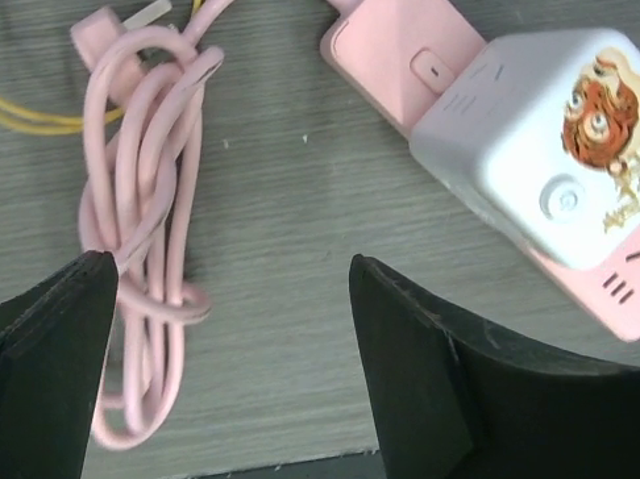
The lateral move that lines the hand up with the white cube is 0.089 m right.
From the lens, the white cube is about 0.145 m away.
